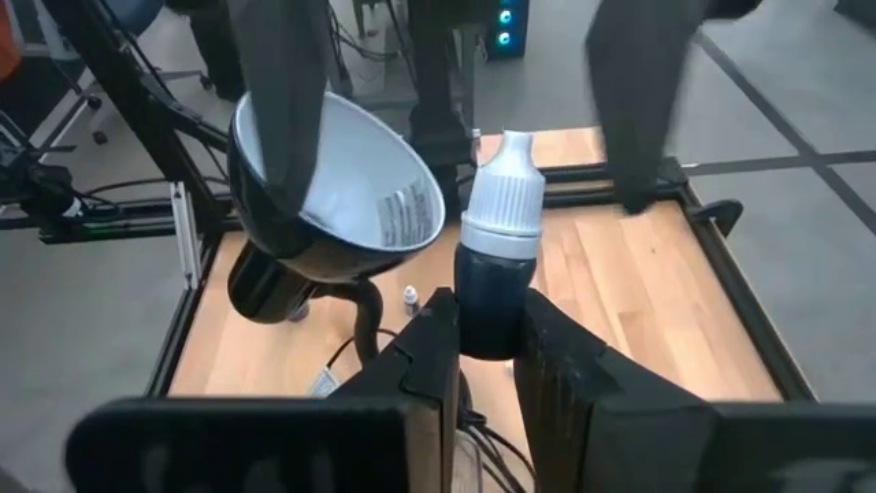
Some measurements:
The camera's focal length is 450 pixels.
Determine the physical width of the white cap at pixel 500,233. Answer in a sentence.
From the image, the width of the white cap at pixel 500,233 is estimated at 15 millimetres.
Let me know the depth of the white cap at pixel 500,233. Answer in a sentence.
The distance from the camera to the white cap at pixel 500,233 is 93 millimetres.
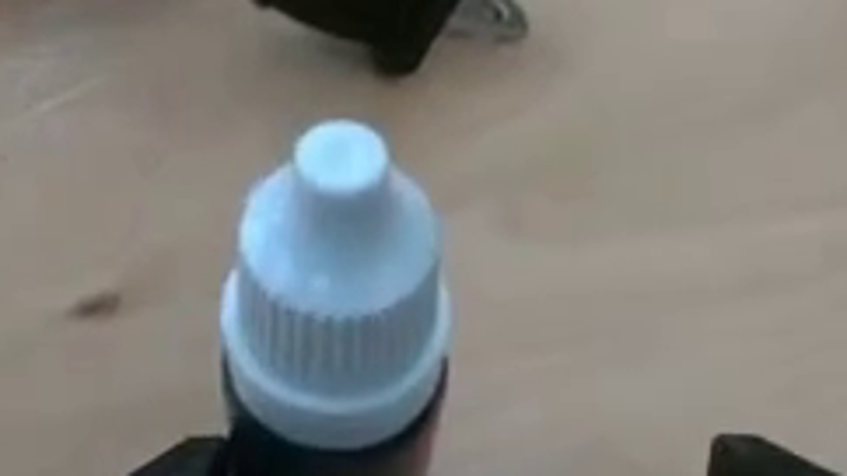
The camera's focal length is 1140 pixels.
Let me know the depth of the white cap at pixel 337,302. Answer in a sentence.
The distance from the camera to the white cap at pixel 337,302 is 78 millimetres.
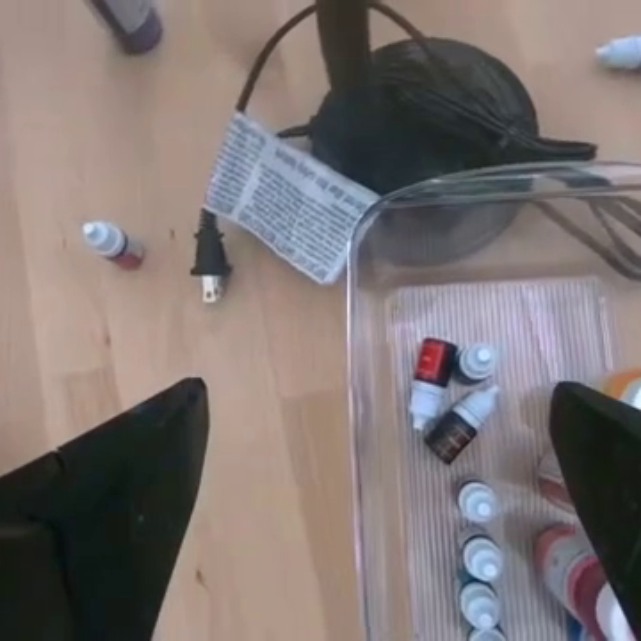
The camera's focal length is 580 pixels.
Let me know the depth of the printed paper tag at pixel 300,205. Answer in a sentence.
The distance from the camera to the printed paper tag at pixel 300,205 is 309 millimetres.
